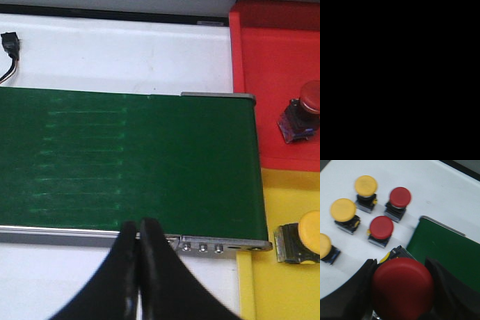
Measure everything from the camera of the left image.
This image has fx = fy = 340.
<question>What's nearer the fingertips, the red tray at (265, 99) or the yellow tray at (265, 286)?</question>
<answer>The yellow tray.</answer>
